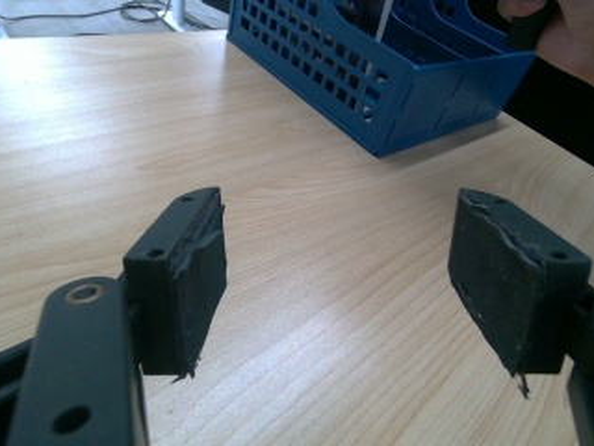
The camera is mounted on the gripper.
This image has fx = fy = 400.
point column 507, row 91 or the blue rack located at column 366, row 64 farther away - Point column 507, row 91
